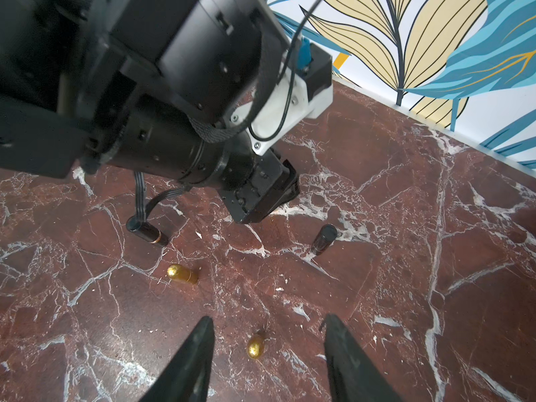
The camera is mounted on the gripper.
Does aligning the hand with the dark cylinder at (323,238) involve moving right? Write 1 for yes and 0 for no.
1
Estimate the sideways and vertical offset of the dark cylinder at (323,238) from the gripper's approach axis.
Right: 2.6 inches, then down: 2.9 inches.
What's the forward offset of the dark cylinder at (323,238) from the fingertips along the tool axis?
About 6.4 inches.
